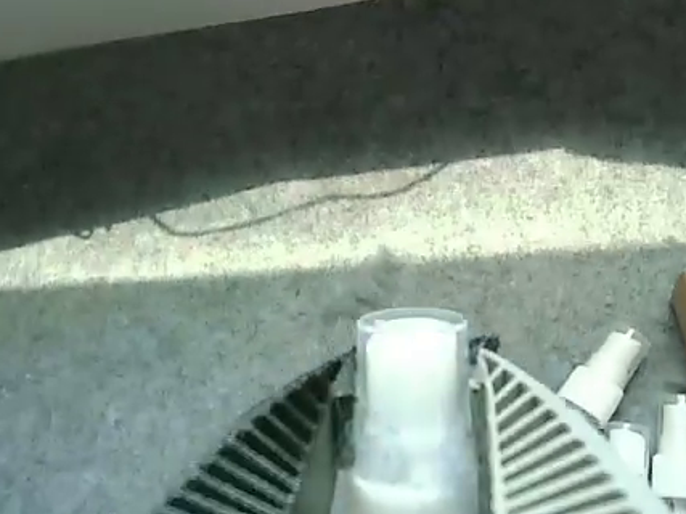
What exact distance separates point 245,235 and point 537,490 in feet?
0.929

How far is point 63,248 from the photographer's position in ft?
1.275

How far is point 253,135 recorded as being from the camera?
38.2 centimetres

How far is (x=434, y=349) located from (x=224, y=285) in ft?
0.794

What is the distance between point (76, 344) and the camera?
0.369 m

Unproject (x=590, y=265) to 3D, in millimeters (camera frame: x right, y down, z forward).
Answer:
(110, 4, 318)

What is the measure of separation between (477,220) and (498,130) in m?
0.048

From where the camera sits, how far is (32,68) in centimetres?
43.4

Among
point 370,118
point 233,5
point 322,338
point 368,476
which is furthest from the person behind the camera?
point 233,5

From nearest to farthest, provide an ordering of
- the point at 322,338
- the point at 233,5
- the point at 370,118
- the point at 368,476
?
1. the point at 368,476
2. the point at 322,338
3. the point at 370,118
4. the point at 233,5

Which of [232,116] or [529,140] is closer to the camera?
[529,140]

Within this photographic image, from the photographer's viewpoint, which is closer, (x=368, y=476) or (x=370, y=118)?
(x=368, y=476)

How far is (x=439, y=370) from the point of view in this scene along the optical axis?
0.422 feet

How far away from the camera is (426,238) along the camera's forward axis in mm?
341

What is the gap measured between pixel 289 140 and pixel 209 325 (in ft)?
0.336

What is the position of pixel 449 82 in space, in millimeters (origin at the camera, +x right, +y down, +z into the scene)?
(54, -88, 365)

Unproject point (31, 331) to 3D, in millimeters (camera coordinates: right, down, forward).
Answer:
(-157, 38, 377)

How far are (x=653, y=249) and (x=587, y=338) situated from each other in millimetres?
50

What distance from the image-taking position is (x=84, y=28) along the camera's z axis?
0.416m

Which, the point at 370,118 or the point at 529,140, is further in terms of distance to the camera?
the point at 370,118

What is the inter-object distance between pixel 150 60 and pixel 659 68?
26.9 centimetres

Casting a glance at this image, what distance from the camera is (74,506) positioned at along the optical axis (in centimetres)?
34.1

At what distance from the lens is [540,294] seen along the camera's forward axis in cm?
32.0
